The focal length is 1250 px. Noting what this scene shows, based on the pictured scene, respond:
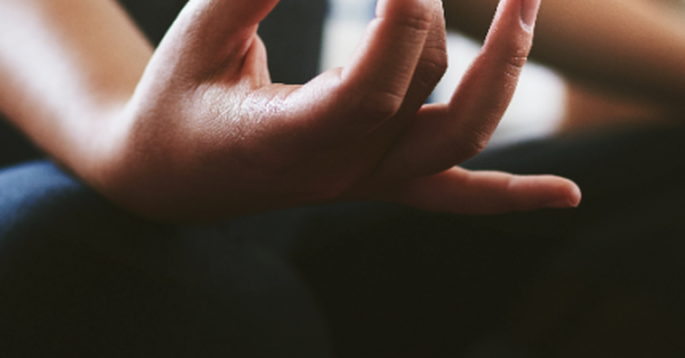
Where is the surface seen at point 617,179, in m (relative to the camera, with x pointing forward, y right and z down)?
(0.69, 0.15, 0.00)

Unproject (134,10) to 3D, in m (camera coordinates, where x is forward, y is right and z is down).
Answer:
(0.48, -0.08, -0.07)

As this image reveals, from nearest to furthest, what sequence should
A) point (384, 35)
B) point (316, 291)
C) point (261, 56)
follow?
point (384, 35) → point (261, 56) → point (316, 291)

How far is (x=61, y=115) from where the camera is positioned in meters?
0.35

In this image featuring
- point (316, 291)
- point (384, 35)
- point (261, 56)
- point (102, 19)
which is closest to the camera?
point (384, 35)

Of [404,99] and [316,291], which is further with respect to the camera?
[316,291]

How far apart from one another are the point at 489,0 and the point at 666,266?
0.22 m

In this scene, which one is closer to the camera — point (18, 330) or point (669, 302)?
point (18, 330)

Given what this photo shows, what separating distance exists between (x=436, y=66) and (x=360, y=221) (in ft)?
1.11

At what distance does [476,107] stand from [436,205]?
0.14 feet

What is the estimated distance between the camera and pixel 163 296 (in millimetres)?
398

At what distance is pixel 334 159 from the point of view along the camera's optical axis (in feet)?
0.94

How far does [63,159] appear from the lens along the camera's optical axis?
0.37 metres

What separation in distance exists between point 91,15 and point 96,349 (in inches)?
4.3

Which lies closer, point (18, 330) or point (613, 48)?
point (18, 330)

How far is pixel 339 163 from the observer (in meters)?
0.29

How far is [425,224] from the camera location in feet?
1.98

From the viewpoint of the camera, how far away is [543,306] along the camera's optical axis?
2.15ft

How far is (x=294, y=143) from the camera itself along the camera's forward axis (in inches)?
10.9

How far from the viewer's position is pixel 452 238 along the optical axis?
63cm

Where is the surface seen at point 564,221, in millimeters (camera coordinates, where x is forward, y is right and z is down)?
(679, 119, 23)

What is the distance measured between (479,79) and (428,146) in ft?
0.07

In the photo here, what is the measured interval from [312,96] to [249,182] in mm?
43
